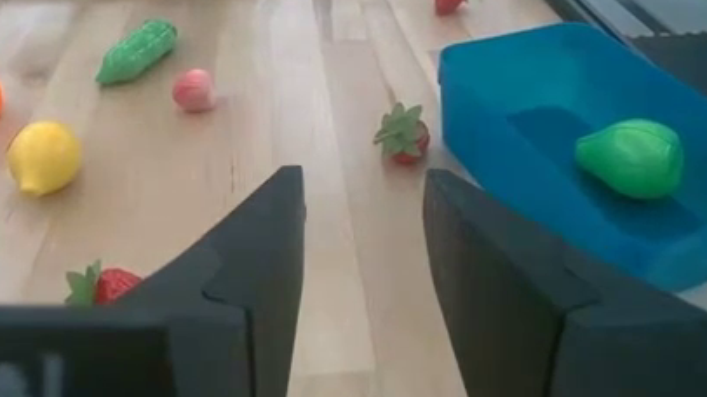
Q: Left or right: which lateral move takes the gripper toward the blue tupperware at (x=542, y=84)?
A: Right.
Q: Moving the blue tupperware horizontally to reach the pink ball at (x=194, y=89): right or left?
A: Left.
